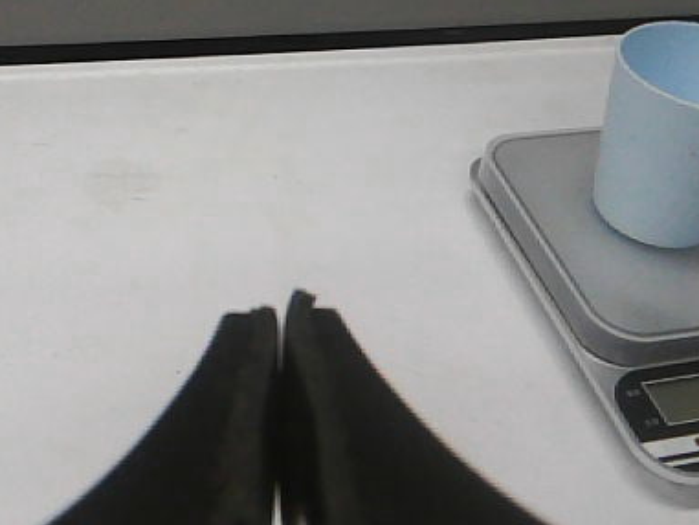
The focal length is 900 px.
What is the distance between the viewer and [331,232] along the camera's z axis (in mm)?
470

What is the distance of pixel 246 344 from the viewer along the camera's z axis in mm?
113

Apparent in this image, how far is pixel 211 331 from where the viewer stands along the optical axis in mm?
414

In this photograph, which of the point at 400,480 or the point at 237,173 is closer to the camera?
the point at 400,480

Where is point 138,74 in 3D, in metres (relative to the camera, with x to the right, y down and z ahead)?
(-0.136, -0.121, 0.564)

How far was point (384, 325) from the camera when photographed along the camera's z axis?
425mm

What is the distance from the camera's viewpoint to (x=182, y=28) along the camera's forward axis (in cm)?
58.3

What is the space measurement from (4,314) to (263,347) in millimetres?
328

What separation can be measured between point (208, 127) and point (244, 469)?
0.46 m

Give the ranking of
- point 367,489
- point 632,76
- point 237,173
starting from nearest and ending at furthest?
point 367,489 → point 632,76 → point 237,173

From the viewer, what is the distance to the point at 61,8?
1.811 ft

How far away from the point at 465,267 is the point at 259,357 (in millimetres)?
359

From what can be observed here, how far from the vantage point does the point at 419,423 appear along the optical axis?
9.1 cm

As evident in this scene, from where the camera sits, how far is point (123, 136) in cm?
51.4

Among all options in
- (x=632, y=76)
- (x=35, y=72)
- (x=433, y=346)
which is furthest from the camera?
(x=35, y=72)

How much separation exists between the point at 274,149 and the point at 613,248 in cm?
19.7

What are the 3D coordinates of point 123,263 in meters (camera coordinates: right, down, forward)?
(-0.111, 0.001, 0.438)

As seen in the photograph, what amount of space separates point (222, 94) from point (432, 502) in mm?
505

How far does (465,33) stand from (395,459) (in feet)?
1.94

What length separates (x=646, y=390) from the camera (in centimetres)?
39.0

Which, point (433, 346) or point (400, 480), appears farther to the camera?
point (433, 346)

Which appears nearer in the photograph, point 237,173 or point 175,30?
point 237,173

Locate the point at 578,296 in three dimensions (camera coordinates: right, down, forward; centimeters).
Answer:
(9.9, 1.4, 40.6)
